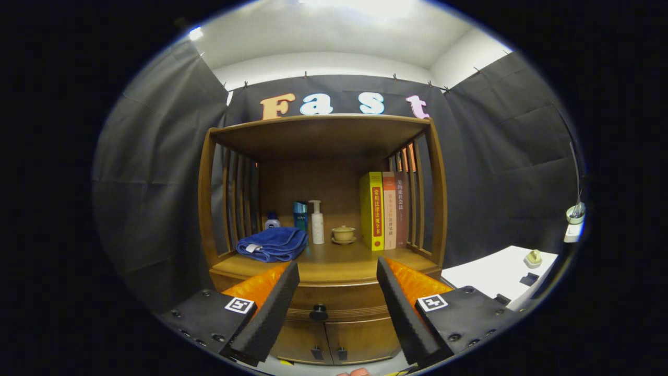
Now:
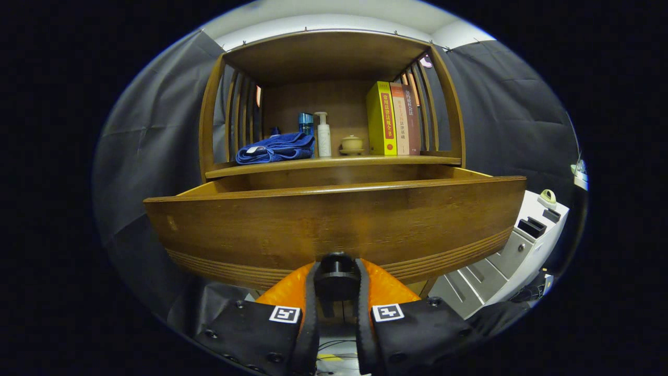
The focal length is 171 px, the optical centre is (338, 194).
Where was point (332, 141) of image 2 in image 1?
[325, 230]
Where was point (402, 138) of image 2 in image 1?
[390, 234]
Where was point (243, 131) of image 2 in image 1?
[241, 216]
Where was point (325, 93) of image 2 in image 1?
[319, 175]
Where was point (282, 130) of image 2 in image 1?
[277, 213]
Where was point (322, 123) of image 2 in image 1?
[316, 212]
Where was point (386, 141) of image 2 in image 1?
[374, 238]
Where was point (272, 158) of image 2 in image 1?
[268, 259]
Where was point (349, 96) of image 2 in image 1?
[343, 179]
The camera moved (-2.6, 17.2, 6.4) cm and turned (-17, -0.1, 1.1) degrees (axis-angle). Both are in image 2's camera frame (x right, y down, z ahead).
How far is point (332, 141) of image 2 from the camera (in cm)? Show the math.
In image 1: (325, 230)
Lens distortion: too large to triangulate
Depth by eye ≈ 60.4 cm
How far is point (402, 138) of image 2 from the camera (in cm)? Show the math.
In image 1: (390, 234)
Lens distortion: too large to triangulate
Depth by eye ≈ 44.9 cm
